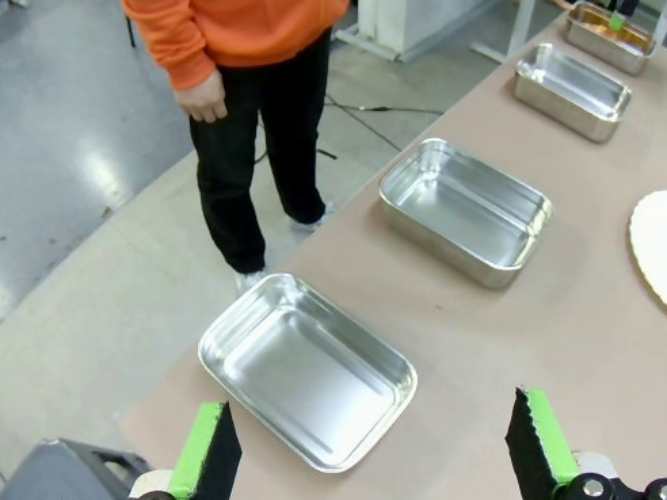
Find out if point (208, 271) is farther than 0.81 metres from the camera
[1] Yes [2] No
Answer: [1]
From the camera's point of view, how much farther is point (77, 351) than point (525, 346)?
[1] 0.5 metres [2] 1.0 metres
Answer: [2]
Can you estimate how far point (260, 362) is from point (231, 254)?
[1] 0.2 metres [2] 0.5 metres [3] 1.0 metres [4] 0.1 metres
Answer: [3]
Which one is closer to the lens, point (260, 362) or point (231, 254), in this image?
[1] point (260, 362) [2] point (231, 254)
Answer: [1]
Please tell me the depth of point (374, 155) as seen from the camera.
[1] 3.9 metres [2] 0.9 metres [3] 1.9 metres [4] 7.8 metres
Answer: [3]
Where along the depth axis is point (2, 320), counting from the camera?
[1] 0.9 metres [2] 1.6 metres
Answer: [2]
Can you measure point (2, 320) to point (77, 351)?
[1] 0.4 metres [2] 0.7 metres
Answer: [1]
